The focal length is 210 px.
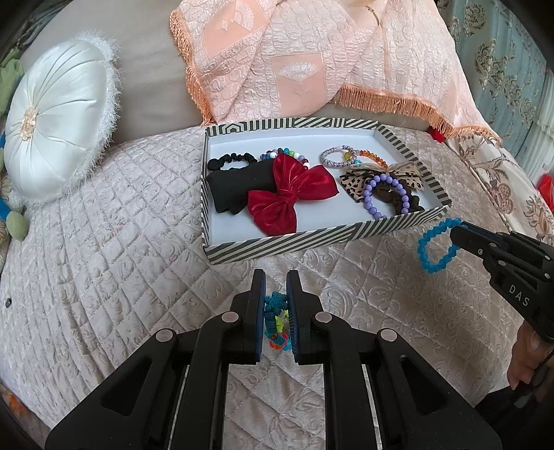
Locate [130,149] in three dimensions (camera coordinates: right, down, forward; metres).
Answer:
(-0.304, -0.164, 0.355)

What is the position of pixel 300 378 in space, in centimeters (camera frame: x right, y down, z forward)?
(2.1, 12.3, 14.0)

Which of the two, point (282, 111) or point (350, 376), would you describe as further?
point (282, 111)

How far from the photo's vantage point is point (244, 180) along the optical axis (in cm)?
22.7

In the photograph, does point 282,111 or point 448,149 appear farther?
point 448,149

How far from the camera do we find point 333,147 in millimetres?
335

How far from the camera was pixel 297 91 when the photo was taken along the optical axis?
0.357 metres

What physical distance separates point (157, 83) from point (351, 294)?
1.687ft

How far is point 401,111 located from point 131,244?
590mm

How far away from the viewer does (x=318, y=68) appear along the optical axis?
320mm

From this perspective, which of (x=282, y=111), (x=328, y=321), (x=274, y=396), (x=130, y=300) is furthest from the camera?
(x=282, y=111)

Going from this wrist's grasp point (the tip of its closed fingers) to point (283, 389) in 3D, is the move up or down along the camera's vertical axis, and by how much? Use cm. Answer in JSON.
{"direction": "down", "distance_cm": 9.5}

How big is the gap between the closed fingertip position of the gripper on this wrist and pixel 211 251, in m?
0.077

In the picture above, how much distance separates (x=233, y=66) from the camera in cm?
31.4

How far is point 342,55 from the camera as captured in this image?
0.973 feet

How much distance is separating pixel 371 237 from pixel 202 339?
0.716ft

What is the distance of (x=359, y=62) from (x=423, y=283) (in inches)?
16.59

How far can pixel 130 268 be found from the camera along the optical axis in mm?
198

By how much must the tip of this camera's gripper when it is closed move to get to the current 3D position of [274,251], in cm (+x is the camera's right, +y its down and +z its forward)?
(0.1, -1.1, 7.5)

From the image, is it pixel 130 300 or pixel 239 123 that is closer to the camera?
pixel 130 300

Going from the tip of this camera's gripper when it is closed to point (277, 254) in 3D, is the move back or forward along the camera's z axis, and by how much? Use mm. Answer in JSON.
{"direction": "forward", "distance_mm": 82}

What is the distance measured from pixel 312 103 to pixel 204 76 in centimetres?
21.9

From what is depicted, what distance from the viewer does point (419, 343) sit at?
149mm

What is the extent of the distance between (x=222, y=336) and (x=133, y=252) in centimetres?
20.8

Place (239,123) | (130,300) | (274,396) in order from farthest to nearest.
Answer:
(239,123)
(130,300)
(274,396)

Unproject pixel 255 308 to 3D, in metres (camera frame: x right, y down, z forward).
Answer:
(-0.008, 0.034, 0.084)

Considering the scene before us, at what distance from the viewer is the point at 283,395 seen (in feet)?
0.426
